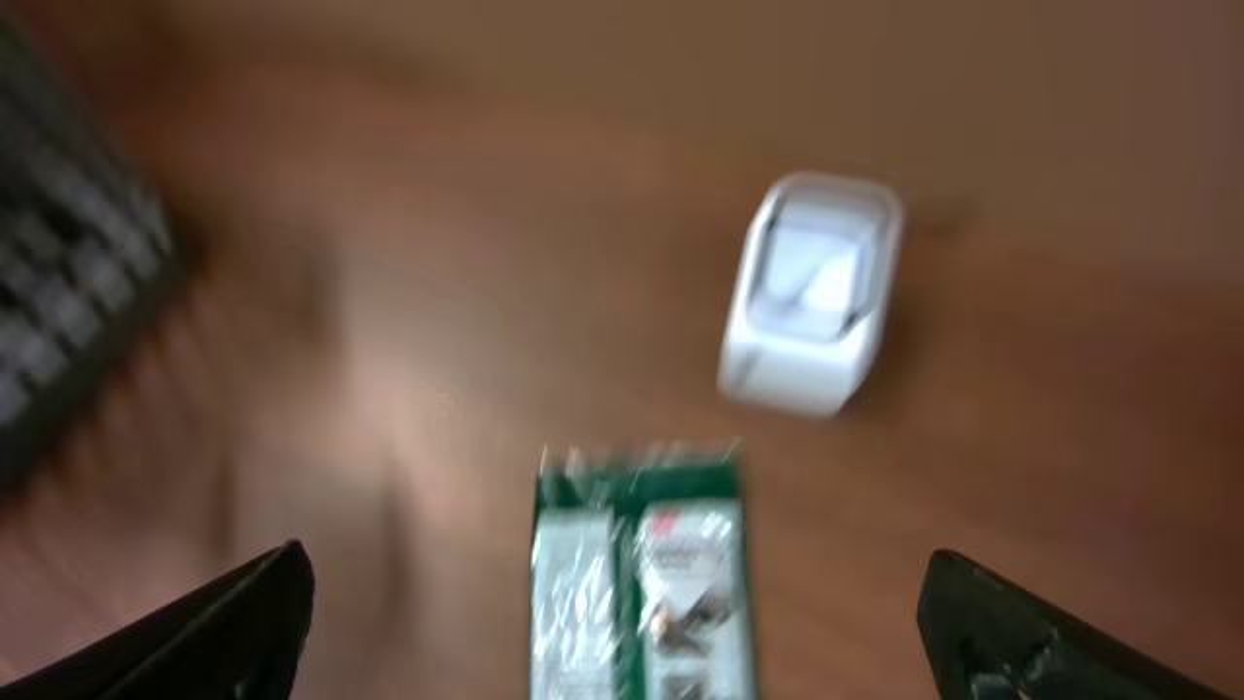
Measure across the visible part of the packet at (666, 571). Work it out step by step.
Physical size ~ 13.3 cm
Opposite edges: (533, 571), (745, 571)
Size in the image = 745 - 533 = 212 px
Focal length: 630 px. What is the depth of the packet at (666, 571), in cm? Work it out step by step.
Distance from the camera = focal length * physical size / size in the image = 630 * 13.3 / 212 = 39.5 cm
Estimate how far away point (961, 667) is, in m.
0.084
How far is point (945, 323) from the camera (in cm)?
46.4
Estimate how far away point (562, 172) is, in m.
0.573
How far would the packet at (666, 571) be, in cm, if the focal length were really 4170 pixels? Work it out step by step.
Distance from the camera = focal length * physical size / size in the image = 4170 * 13.3 / 212 = 261.6 cm
